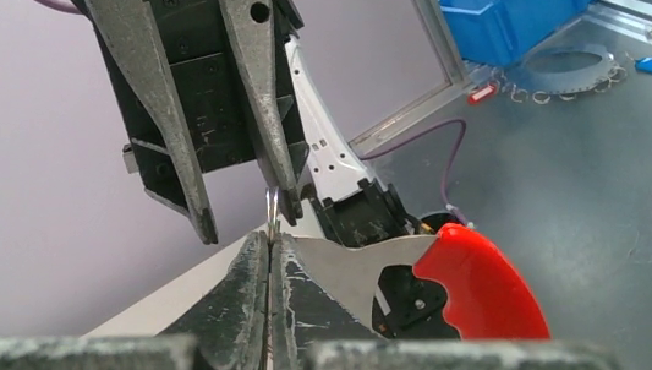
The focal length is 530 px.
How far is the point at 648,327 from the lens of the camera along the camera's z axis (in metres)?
0.515

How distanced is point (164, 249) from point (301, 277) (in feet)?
3.040

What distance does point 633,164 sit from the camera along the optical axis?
650 millimetres

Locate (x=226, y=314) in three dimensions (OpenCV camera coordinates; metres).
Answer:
(-0.017, 0.022, 0.087)

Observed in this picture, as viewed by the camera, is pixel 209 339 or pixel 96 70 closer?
pixel 209 339

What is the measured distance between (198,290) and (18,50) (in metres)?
0.471

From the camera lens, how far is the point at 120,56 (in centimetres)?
18.1

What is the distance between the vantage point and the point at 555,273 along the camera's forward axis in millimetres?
597

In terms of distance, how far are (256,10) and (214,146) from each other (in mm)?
62

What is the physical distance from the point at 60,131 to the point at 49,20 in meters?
0.179

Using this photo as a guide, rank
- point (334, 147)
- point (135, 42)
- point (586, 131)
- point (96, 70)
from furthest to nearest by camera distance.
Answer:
point (96, 70) → point (586, 131) → point (334, 147) → point (135, 42)

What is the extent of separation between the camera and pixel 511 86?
0.856 meters

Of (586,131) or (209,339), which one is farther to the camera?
(586,131)

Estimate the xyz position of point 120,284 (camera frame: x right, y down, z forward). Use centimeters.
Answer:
(-40.2, 19.5, 99.2)

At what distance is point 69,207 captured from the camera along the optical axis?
883mm

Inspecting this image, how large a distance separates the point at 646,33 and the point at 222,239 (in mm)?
760

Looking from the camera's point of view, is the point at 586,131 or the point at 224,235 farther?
the point at 224,235

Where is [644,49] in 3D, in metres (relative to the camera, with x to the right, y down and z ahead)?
(0.445, -0.191, 0.778)

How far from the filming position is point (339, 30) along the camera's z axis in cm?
85.5

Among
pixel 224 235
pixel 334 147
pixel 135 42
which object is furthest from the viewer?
pixel 224 235

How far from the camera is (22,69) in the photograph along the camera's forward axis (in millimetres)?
752

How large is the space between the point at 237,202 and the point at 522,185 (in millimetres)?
494

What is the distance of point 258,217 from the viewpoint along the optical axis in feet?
3.257
